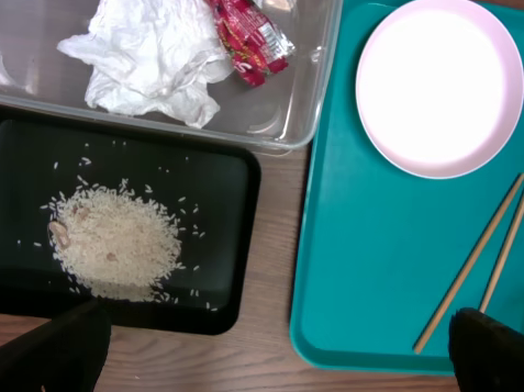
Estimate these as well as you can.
Measured from the fingertips, the black tray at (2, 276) is 15.4 in away.
In the gripper's forward direction, the gap from the tips to the red wrapper measures 11.7 in.
The end effector points straight at the red wrapper after shifting 0.8 in to the left and 2.0 in up.
